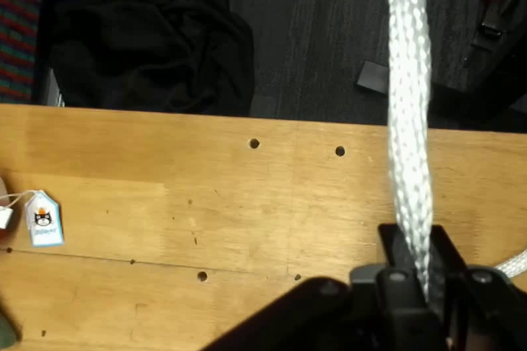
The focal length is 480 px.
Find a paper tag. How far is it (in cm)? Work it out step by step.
Pixel: (40, 209)
Endpoints: (38, 190), (47, 246)
Span in the image = sqrt((47 - 38)**2 + (246 - 190)**2) = 57 px
True span ~ 5.5 cm
Distance from the camera = focal length * true span / span in the image = 480 * 5.5 / 57 = 46.3 cm
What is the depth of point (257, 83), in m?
1.442
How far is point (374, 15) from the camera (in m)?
1.382
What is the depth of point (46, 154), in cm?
48.4
